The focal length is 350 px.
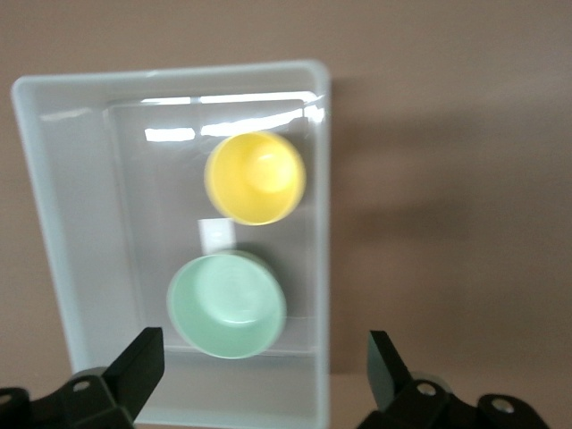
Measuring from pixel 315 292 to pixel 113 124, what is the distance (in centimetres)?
28.4

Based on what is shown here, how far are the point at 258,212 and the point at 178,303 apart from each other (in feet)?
0.479

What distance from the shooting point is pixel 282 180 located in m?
0.353

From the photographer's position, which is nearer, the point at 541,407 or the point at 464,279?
the point at 464,279

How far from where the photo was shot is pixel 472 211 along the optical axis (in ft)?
1.151

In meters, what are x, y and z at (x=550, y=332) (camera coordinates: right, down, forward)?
(0.285, 0.125, 0.374)

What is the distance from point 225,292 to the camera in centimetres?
40.1

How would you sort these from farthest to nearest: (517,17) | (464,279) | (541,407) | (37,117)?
(541,407)
(464,279)
(517,17)
(37,117)

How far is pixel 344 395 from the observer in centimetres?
42.1

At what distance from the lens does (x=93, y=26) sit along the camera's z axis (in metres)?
0.344

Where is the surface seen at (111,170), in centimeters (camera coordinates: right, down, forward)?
(-19.2, -5.2, 37.3)

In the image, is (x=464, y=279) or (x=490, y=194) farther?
(x=464, y=279)

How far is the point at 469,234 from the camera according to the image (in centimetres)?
35.7

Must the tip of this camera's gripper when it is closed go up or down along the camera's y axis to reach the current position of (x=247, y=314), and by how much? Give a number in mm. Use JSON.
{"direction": "down", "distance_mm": 50}

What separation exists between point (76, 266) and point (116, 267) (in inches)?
2.45

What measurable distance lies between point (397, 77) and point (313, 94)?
81 millimetres

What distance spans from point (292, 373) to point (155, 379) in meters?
0.280

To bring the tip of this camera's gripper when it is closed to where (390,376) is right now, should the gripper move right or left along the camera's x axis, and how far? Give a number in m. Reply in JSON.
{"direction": "right", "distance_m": 0.044}

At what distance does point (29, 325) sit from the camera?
0.443 m

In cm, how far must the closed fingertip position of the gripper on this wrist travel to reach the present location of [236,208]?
15.6

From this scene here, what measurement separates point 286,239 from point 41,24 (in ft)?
1.093

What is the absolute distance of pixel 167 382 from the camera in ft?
1.253

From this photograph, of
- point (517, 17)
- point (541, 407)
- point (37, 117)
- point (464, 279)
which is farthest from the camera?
point (541, 407)

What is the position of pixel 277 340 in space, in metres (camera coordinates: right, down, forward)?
(-0.013, 0.145, 0.413)

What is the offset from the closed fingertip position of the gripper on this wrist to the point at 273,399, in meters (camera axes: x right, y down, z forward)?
(-0.006, 0.127, 0.196)

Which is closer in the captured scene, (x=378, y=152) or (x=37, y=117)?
(x=37, y=117)

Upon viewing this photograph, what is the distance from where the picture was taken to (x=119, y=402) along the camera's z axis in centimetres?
11.4
